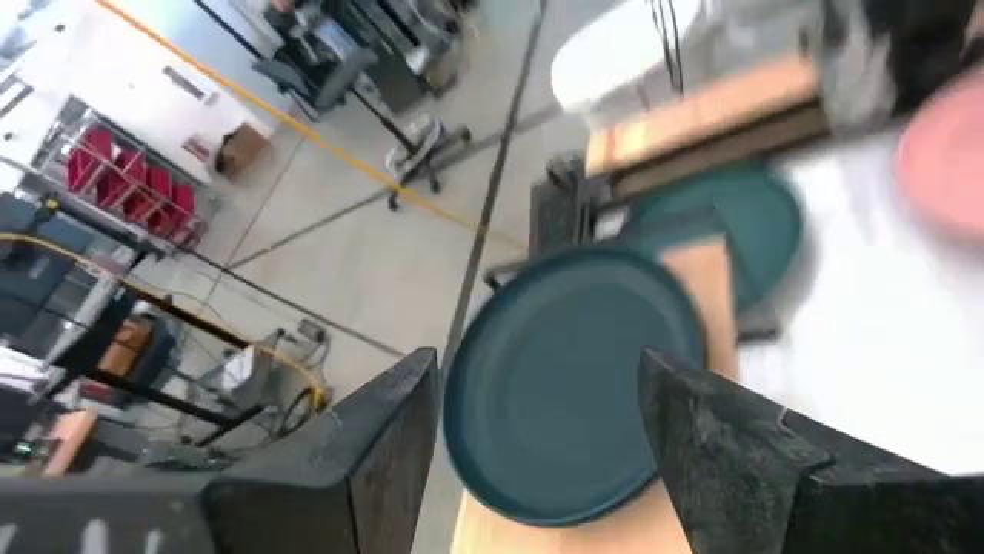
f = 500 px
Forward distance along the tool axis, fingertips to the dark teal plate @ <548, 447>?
15.3 centimetres
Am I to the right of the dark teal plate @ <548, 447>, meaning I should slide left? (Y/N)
N
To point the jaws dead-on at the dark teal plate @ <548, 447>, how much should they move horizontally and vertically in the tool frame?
right 2.1 centimetres; down 14.1 centimetres
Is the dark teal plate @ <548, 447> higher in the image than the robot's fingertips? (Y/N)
N
